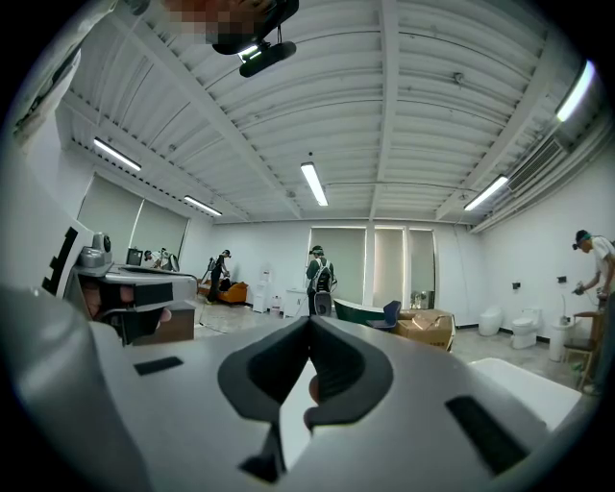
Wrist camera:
- What's the depth of the cardboard box in this frame? Answer in a sentence. Don't guess: give null if it isn't shown.
- Its depth is about 166 centimeters.
- Tell me which of the point at (246, 202) and the point at (263, 253) is more distant from the lens. Answer in a sentence.
- The point at (263, 253) lies farther out.
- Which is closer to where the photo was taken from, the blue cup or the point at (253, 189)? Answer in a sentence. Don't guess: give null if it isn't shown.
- null
